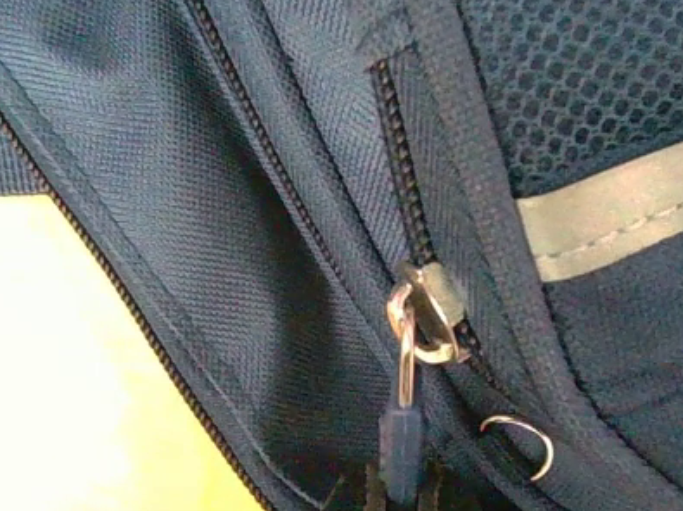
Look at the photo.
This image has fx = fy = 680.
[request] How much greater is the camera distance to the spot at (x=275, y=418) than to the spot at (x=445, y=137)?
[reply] Around 4.4 centimeters deeper.
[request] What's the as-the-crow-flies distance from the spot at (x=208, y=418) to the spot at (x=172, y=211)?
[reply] Roughly 3.6 centimeters.
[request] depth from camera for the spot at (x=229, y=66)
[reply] Looks like 10.7 centimeters.
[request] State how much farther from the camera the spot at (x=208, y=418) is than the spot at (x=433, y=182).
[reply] The spot at (x=208, y=418) is 4.3 centimeters farther back.
